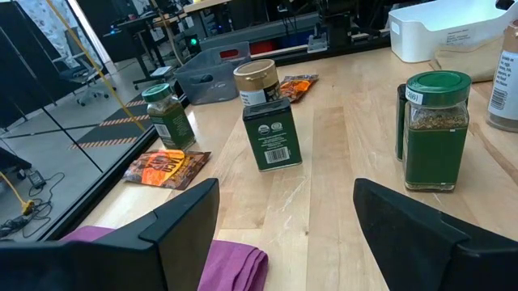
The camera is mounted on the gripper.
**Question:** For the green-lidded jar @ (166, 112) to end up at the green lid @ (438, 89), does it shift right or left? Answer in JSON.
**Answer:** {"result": "right"}

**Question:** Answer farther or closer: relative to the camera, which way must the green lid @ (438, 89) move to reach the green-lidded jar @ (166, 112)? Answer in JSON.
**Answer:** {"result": "farther"}

